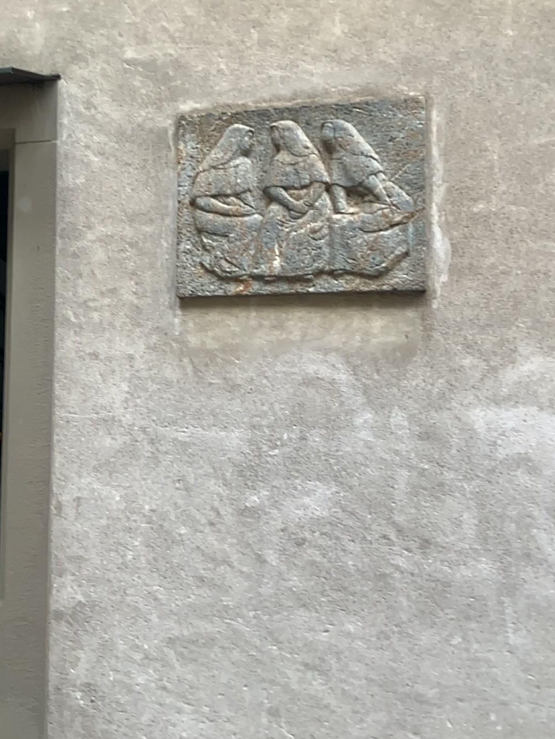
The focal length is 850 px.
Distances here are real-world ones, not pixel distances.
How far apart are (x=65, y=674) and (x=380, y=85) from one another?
6.73ft

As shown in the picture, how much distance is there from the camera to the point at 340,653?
98.2 inches

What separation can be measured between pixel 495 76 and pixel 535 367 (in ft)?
2.85

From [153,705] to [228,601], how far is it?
393mm

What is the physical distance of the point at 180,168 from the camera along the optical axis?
263 centimetres

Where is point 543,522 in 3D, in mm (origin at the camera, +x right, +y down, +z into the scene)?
(744, 428, 2369)

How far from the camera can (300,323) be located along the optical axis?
255cm

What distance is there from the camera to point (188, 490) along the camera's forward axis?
2.62m

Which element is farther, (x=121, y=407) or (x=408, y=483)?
(x=121, y=407)

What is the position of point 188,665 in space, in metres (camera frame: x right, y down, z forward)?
(-0.26, 0.89, 2.60)

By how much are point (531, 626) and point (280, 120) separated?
1646 mm

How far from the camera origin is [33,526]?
271 centimetres

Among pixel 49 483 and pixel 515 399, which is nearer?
pixel 515 399

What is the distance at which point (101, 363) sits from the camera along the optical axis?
2698mm

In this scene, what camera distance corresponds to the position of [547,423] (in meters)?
2.38

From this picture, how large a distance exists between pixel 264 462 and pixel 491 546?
700mm

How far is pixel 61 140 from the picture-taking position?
2758mm

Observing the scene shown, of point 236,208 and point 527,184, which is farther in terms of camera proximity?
point 236,208

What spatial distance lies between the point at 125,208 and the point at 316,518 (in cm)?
114

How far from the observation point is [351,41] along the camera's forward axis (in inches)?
100

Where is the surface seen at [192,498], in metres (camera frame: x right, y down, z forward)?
(-0.26, 0.39, 2.62)
